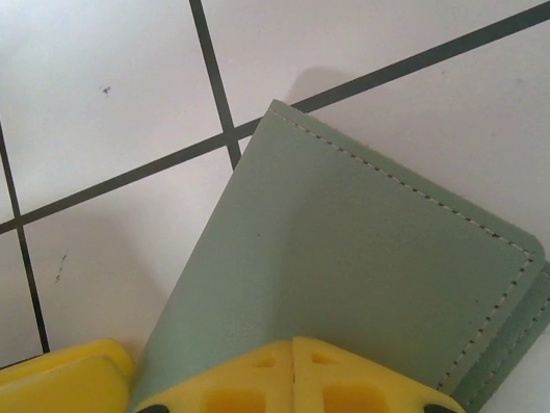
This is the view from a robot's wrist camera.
From the camera's viewpoint, the farther of the surface at (138, 378) and the surface at (428, 28) is the surface at (138, 378).
From the camera's viewpoint, the farther of the surface at (105, 75) and the surface at (421, 218) is the surface at (105, 75).
From the camera's viewpoint, the farther of the surface at (464, 294) and the surface at (396, 145) is the surface at (396, 145).
The z-distance from the camera to the surface at (330, 47) is 11.0 cm.
